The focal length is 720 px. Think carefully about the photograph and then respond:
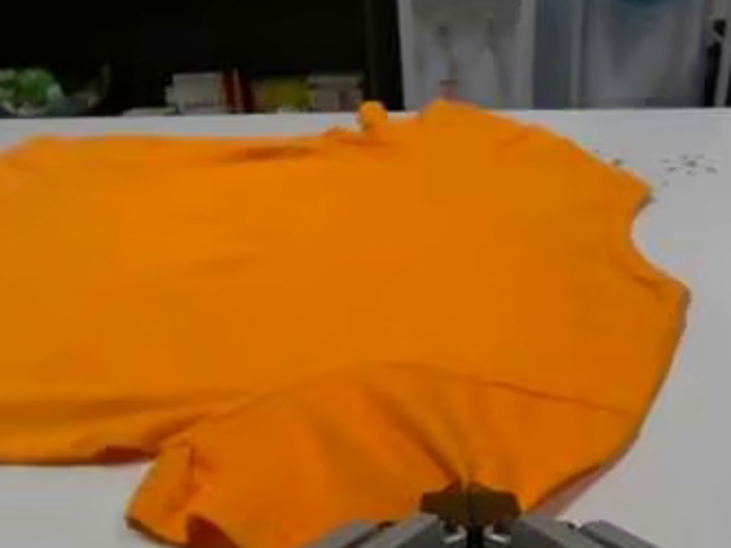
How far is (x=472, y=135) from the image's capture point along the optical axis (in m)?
0.610

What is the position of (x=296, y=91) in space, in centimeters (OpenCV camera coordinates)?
(-18.1, -48.9, 201.3)

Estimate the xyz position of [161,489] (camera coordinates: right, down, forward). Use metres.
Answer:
(-0.075, 0.081, 0.271)

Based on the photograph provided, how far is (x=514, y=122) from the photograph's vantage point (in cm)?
61.9

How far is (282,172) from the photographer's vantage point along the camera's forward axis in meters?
0.582

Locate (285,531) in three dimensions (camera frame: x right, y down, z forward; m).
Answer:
(-0.027, 0.089, 0.245)

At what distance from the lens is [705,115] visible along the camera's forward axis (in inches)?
25.43

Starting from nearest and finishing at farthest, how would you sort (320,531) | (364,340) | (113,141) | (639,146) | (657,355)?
(320,531), (657,355), (364,340), (639,146), (113,141)

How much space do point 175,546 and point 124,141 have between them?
1.641 ft

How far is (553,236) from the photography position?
1.445 ft

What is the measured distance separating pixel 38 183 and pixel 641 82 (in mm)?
1744

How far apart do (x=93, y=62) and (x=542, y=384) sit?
2162 mm

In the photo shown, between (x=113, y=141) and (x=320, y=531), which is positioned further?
(x=113, y=141)

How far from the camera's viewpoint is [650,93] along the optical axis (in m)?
1.952

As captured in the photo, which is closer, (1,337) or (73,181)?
(1,337)

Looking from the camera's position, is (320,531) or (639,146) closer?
(320,531)

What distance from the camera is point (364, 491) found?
261 millimetres

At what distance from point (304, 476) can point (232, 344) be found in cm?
11.2

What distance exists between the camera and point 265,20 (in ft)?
6.704

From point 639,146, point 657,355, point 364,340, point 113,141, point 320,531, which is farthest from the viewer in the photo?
point 113,141

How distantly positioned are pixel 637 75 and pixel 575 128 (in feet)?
4.819

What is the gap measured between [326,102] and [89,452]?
177.0 cm

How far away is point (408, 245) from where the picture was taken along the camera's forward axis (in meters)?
0.449
